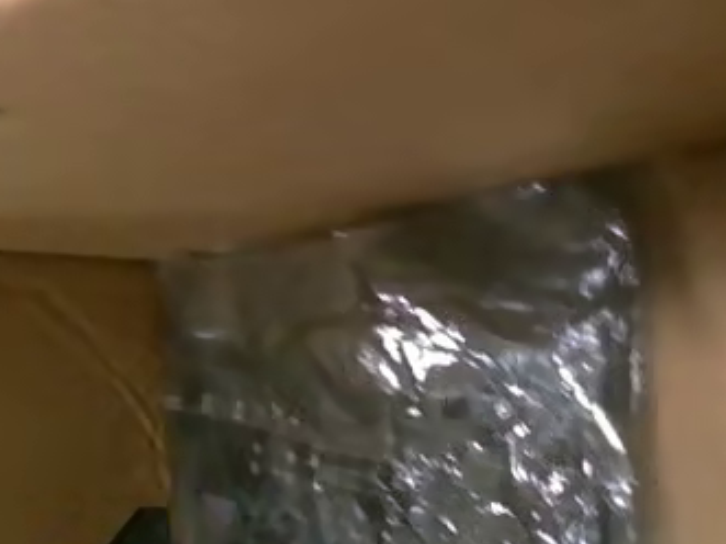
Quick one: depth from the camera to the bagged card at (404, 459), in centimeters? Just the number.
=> 25.4
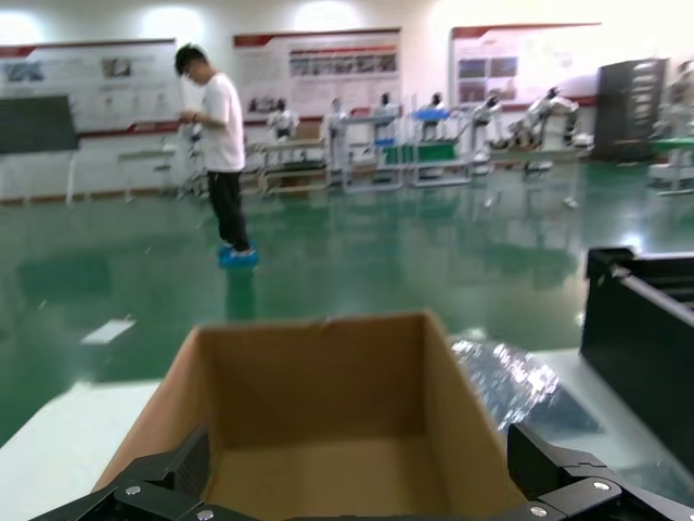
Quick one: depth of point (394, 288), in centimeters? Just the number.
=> 297.9
